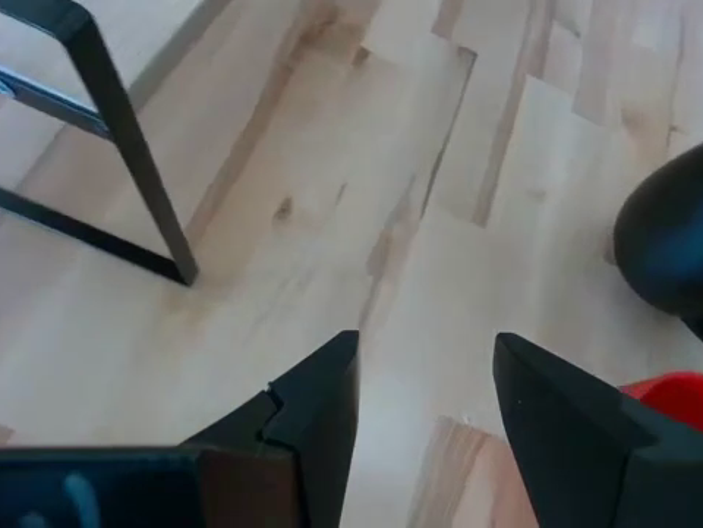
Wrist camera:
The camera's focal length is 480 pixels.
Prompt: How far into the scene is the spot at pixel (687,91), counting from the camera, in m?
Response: 0.406 m

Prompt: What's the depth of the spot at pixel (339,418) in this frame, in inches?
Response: 3.2 in

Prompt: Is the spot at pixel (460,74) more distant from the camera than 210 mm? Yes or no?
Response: yes

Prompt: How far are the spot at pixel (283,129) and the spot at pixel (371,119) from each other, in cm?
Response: 6.3 cm

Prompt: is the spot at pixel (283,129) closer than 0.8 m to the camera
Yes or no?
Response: yes

